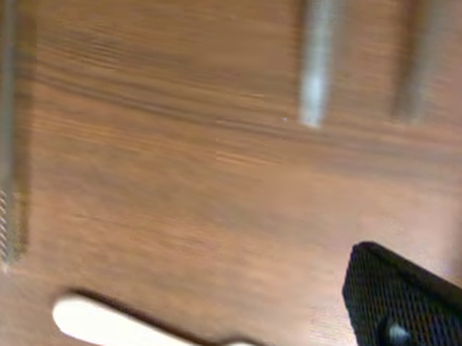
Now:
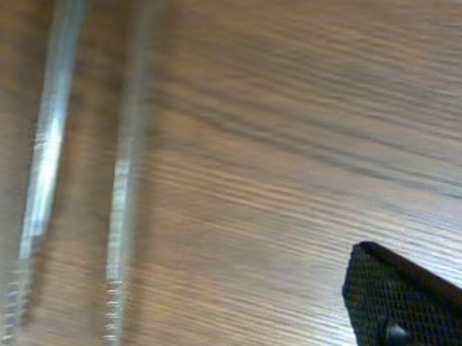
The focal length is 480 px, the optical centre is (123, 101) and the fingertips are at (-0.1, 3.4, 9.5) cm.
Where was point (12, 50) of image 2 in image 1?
out of view
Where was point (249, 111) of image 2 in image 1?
[83, 79]
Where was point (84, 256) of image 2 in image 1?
out of view
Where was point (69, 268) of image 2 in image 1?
out of view
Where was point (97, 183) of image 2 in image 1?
out of view
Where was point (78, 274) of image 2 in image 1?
out of view
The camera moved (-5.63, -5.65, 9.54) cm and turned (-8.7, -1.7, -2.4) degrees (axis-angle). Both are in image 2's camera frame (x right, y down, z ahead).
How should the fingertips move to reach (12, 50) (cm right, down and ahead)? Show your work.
Same point in image 1: out of view, so can't triangulate
Depth by eye ~ 17.0 cm
Right of the camera = (x - centre x) * depth / focal length = (12 - 123) * 17.0 / 480 = -3.9 cm
Down from the camera = (y - centre y) * depth / focal length = (50 - 101) * 17.0 / 480 = -1.8 cm
Offset = (right, down, depth) - fingertips = (-3.9, -1.8, 17.0) - (-0.1, 3.4, 9.5) = (-3.8, -5.2, 7.5) cm
Between the fingers? no
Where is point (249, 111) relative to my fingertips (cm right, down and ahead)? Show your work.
Same point in image 1: (83, 79)
Lens distortion: small
Corrected for the turn = (83, 79) rotated by (8.7, 1.7, 2.4) degrees = (99, 4)
Parallax in x = 99 - 249 = -150 px
Pixels from centre = 99 - 123 = -24 px
Depth = (focal length * move right - pixels from centre * move ahead) / parallax = (480 * (-5.63) - (-24) * 9.54) / (-150) = (-2702.4 - (-228.96)) / (-150) = -2473.44 / (-150) = 16.5 cm
Right of the camera = (x - centre x) * depth / focal length = (249 - 123) * 16.5 / 480 = 4.3 cm
Down from the camera = (y - centre y) * depth / focal length = (111 - 101) * 16.5 / 480 = 0.3 cm
Offset = (right, down, depth) - fingertips = (4.3, 0.3, 16.5) - (-0.1, 3.4, 9.5) = (4.4, -3.1, 7.0) cm
Between the fingers? no
